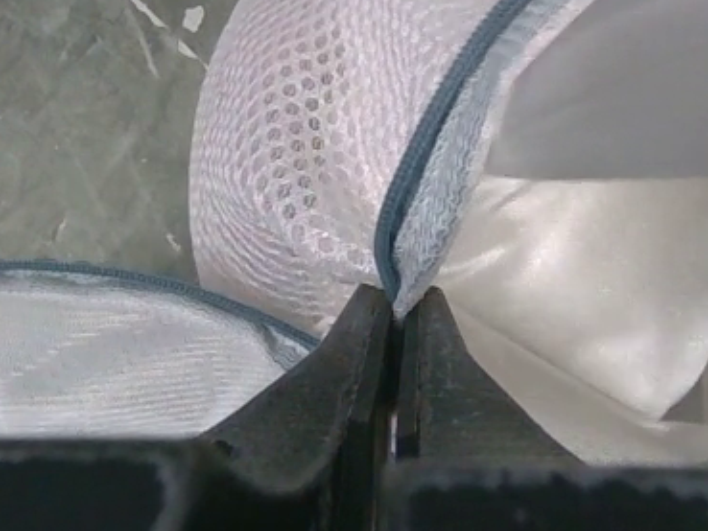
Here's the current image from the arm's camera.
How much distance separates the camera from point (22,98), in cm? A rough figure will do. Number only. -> 27
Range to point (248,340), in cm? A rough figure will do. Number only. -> 18
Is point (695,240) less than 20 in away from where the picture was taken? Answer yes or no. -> Yes
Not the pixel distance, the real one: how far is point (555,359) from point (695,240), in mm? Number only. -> 50
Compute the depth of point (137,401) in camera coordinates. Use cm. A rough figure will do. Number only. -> 20
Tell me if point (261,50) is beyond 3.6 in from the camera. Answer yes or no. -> Yes
